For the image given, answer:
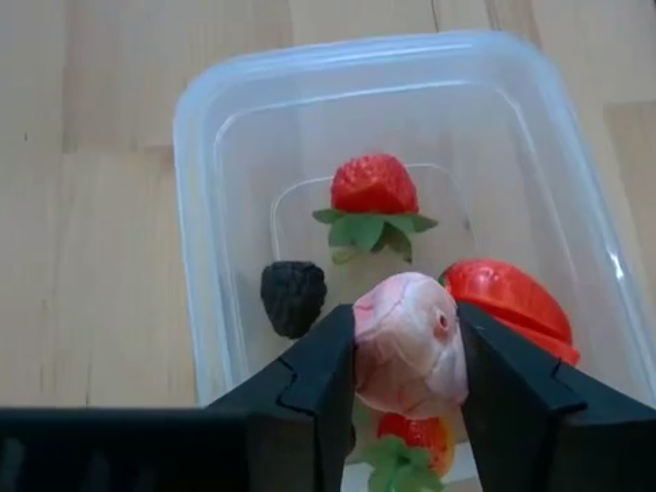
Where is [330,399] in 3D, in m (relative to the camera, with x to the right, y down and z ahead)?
(0.000, 0.024, 0.067)

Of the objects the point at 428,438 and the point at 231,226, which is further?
the point at 231,226

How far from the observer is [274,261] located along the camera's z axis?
182mm

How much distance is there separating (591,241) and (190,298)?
16.4cm

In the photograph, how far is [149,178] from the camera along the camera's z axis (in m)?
0.190

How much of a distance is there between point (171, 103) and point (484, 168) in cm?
14.0

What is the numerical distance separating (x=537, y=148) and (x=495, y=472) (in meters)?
0.155

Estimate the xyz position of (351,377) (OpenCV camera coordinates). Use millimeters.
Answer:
(5, 26, 86)

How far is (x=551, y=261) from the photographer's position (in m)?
0.184

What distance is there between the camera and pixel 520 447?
6.7 centimetres

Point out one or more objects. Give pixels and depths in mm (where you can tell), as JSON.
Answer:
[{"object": "strawberry", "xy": [373, 190], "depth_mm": 151}, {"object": "pale pink fruit", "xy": [406, 358], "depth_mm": 94}, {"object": "larger red fruit", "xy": [513, 301], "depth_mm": 125}, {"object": "dark berry", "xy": [293, 295], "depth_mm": 156}, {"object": "tupperware", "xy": [211, 163]}]

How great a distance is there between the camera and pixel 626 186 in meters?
0.182

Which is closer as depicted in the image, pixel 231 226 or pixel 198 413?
pixel 198 413

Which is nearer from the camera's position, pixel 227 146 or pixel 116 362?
pixel 116 362

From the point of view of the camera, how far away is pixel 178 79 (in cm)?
20.2

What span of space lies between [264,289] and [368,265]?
0.138 feet

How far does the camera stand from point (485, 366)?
80mm

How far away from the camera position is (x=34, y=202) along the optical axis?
0.185 m
